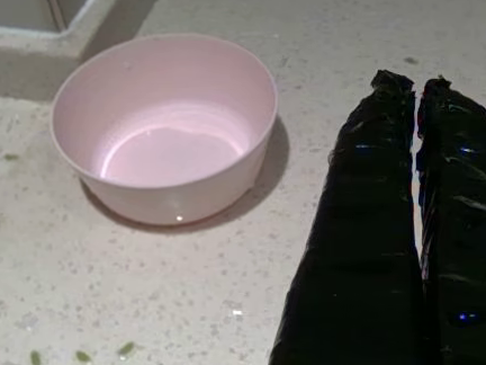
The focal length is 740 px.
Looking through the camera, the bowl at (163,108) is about 439 mm away.
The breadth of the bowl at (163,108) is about 115 mm.
